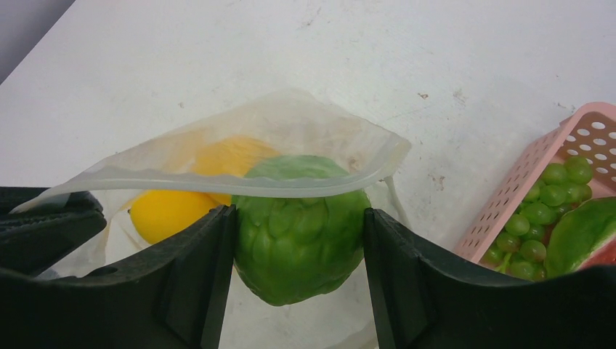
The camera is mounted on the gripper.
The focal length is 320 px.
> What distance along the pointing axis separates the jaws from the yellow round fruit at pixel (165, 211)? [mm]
79
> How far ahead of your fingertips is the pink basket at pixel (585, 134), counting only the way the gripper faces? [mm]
119
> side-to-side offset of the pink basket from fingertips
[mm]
248 right
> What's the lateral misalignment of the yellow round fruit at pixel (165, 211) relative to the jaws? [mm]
126 left
